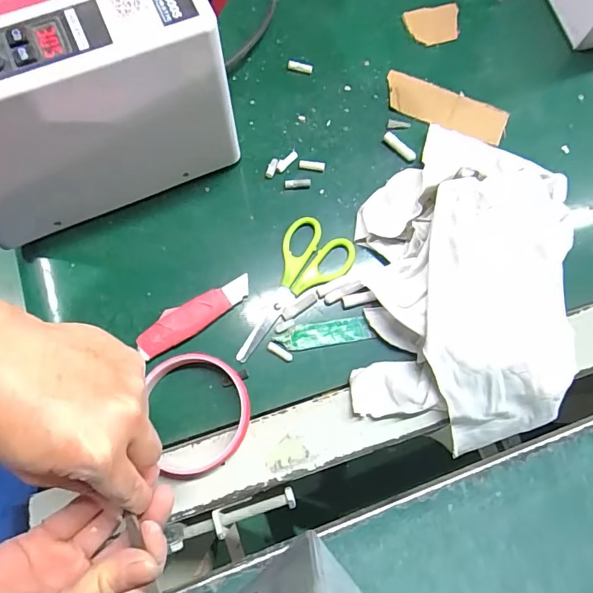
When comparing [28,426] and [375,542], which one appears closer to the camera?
[28,426]

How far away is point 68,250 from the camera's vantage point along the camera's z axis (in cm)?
37.7

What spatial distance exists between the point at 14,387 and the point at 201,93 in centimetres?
21.4

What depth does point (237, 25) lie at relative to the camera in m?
0.45

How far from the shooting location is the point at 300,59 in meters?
0.43

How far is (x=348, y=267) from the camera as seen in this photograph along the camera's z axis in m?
0.38

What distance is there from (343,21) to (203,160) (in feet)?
0.71

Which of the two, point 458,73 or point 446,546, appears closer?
point 446,546

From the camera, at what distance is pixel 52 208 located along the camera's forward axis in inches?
13.72

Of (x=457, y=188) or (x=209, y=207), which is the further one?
(x=209, y=207)

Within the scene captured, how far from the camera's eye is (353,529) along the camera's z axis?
0.34 m

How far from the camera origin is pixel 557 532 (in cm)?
34.3

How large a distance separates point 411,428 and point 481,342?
8.3 cm

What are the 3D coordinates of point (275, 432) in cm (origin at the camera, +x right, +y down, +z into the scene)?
(-1.5, 10.1, 33.9)

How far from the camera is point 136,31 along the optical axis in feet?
0.86

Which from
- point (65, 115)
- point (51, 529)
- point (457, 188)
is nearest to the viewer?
point (51, 529)

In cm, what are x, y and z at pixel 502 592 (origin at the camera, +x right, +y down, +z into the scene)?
(15.1, 21.6, 33.1)

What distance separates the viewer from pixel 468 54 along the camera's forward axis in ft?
1.45

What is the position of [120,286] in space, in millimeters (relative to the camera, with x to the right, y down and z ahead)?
(-144, -8, 372)

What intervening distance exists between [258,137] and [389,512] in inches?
13.10

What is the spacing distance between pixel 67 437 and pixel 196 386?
167mm

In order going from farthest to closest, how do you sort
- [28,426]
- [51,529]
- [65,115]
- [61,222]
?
[61,222] → [65,115] → [51,529] → [28,426]

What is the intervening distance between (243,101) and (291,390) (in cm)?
26.7
